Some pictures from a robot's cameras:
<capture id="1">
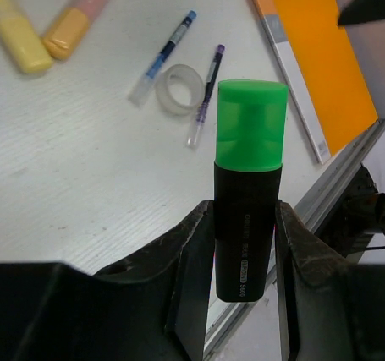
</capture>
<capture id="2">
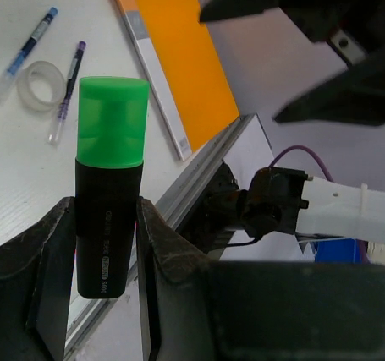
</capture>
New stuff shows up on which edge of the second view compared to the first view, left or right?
Right
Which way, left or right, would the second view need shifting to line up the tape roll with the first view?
Right
